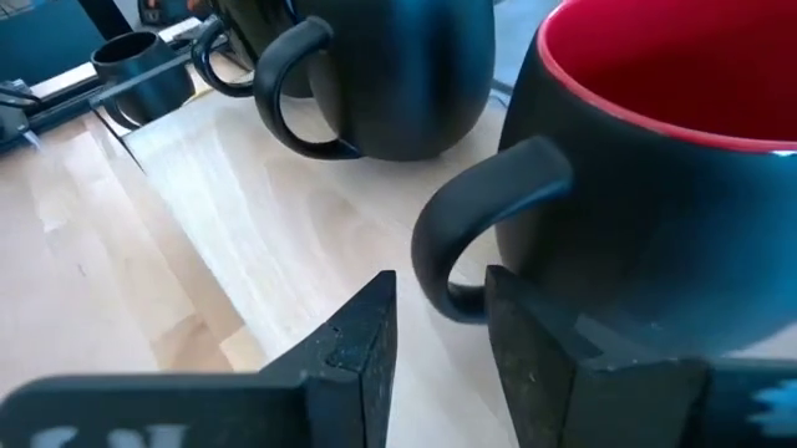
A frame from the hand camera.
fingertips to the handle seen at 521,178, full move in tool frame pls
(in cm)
Right by 2.0 cm, up by 3.1 cm, forward by 0.3 cm

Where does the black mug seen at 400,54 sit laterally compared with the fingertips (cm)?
Left by 1.0 cm

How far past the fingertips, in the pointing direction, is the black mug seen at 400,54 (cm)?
10.0 cm

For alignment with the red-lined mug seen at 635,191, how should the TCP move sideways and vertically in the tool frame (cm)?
Right by 4.2 cm, up by 3.1 cm

